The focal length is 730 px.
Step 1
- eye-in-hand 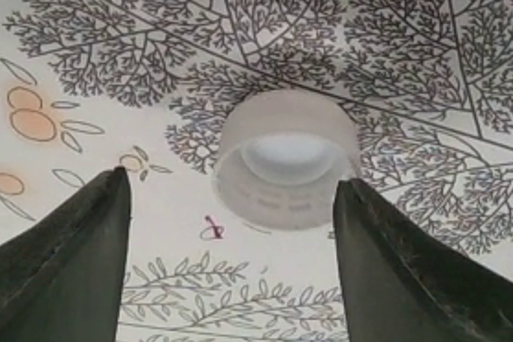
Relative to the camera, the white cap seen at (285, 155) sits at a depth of 16 cm.
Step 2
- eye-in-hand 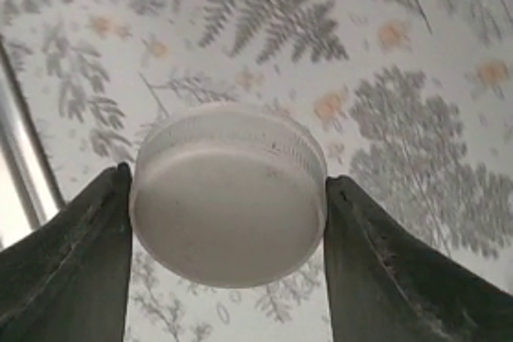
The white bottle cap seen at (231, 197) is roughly 4 cm across.
